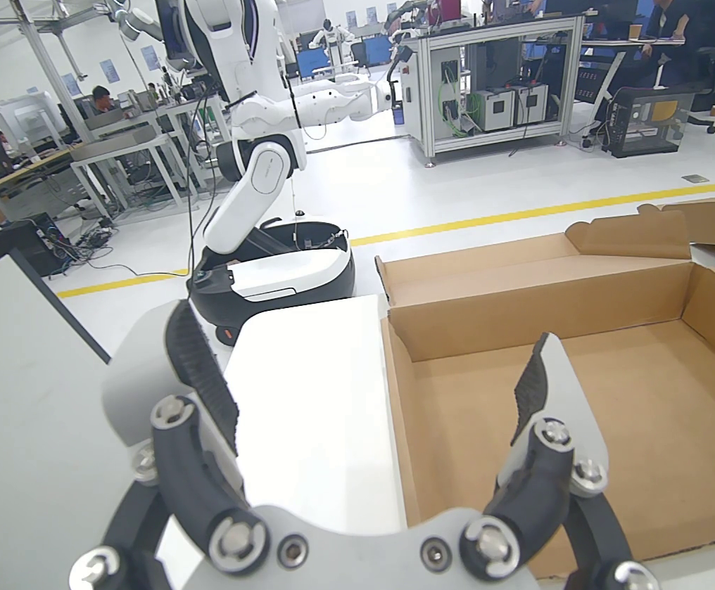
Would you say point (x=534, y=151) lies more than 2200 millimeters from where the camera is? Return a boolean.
True

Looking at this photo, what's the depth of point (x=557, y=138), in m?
About 2.933 meters.

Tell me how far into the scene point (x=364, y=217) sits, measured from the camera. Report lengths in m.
Point (x=364, y=217) sits about 2.348 meters away.

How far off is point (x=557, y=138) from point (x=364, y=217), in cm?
Best guess: 199.0 centimeters.

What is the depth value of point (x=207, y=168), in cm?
I'd estimate 364.6 centimeters.

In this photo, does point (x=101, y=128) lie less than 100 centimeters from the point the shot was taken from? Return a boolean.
False

